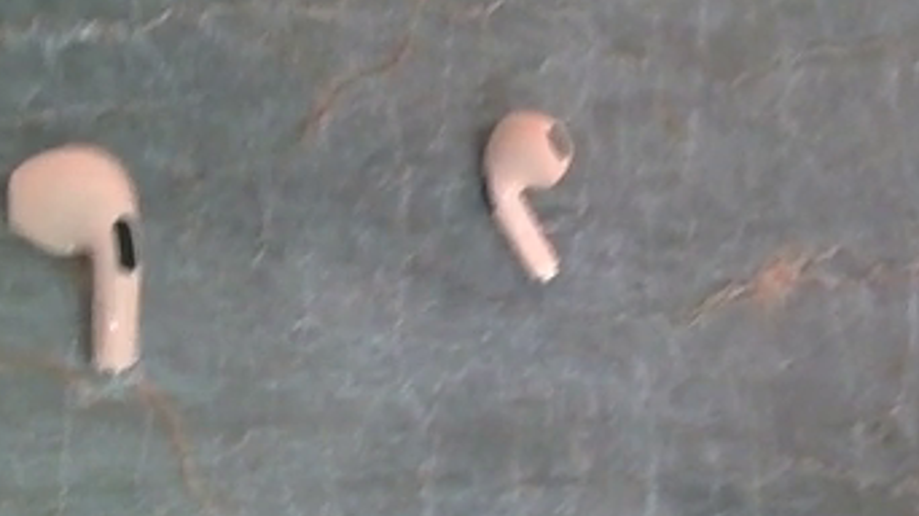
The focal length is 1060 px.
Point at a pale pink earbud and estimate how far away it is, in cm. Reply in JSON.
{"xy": [68, 194], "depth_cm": 14.8}
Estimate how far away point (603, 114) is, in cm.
22.8
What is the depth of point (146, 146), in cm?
16.5
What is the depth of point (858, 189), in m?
0.287
